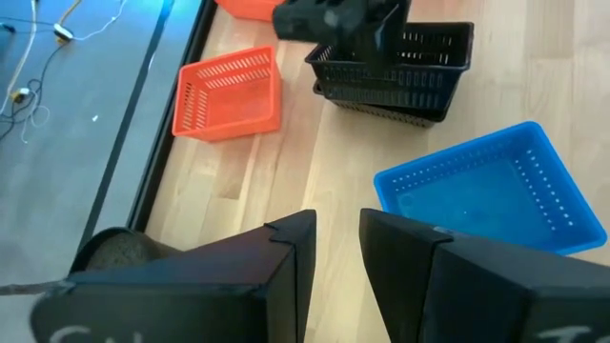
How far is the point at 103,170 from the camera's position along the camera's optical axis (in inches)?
74.81

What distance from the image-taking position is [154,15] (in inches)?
87.11

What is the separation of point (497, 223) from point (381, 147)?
15.3cm

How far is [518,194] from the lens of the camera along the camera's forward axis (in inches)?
12.86

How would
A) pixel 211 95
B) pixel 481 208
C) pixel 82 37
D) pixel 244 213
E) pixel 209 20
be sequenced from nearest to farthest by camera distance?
pixel 481 208 < pixel 244 213 < pixel 211 95 < pixel 209 20 < pixel 82 37

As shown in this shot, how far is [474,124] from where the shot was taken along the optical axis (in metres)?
0.368

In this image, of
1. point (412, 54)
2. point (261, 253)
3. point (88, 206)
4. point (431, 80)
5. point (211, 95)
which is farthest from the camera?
point (88, 206)

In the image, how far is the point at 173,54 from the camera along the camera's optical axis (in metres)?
2.033

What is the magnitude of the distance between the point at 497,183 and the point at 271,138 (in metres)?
0.289

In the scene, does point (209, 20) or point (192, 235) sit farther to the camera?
point (209, 20)

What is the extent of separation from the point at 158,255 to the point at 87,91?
2.417 m

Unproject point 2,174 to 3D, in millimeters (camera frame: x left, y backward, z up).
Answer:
(2174, -2179, -7)

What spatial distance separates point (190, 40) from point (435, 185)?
18.68 inches

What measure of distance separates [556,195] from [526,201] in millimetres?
43

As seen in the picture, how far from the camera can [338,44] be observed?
203 millimetres

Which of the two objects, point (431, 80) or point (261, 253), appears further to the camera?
point (431, 80)

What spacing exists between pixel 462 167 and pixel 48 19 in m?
3.539

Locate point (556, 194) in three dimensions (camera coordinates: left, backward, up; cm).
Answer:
(-22.8, -27.9, -1.9)

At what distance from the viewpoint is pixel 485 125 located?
0.364 metres

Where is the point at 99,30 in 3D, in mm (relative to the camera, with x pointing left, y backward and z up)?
(1605, -2356, 1104)

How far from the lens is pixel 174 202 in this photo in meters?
0.464

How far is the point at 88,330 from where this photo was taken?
0.037 metres

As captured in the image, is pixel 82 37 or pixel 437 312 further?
pixel 82 37
